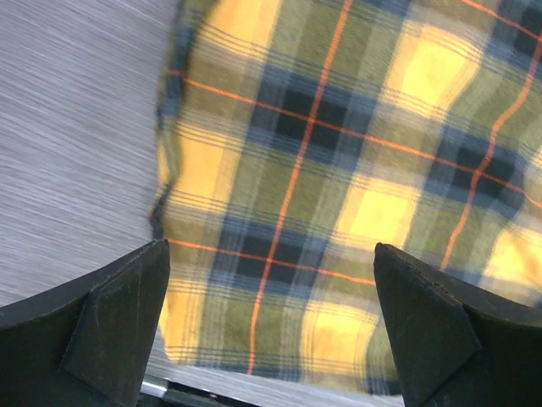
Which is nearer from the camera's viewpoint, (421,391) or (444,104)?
(421,391)

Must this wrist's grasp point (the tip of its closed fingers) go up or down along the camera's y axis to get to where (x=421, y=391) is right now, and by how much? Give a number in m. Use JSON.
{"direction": "down", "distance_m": 0.034}

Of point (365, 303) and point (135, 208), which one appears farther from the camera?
point (365, 303)

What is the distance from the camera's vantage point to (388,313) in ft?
0.427

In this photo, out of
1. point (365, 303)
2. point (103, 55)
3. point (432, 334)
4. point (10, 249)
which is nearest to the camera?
point (432, 334)

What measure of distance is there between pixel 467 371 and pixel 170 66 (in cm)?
21.2

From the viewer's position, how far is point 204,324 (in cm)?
25.5

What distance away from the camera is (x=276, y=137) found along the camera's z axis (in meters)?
0.240

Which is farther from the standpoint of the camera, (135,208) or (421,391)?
(135,208)

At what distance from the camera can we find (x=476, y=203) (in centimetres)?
26.8

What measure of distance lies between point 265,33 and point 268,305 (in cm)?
18.4

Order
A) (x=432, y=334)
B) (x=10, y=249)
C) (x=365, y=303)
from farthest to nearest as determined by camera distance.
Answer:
(x=365, y=303) → (x=10, y=249) → (x=432, y=334)

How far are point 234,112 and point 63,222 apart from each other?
0.132 m

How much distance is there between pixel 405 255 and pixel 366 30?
0.166 meters

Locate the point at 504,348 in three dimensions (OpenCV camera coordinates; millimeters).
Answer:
(42, 26, 64)

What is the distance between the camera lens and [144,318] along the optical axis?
122 mm

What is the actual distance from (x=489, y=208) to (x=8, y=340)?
0.966ft

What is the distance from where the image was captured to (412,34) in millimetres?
229

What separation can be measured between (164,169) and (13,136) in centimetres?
9.2

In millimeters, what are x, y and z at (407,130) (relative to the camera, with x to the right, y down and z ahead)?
(93, -50, 246)

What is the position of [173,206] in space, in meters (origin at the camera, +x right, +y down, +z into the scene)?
(-0.064, 0.002, 0.240)

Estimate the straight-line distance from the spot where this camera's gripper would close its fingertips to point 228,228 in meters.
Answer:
0.106

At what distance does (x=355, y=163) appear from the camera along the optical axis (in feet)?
0.816

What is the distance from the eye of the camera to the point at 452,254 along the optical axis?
0.278m

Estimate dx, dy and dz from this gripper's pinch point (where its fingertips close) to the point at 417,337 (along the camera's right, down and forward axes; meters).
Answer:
(0.042, 0.020, -0.046)

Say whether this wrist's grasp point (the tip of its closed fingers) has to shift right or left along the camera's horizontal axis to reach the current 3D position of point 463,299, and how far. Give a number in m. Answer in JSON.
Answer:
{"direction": "right", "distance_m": 0.046}

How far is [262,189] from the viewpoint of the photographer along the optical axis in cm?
24.8
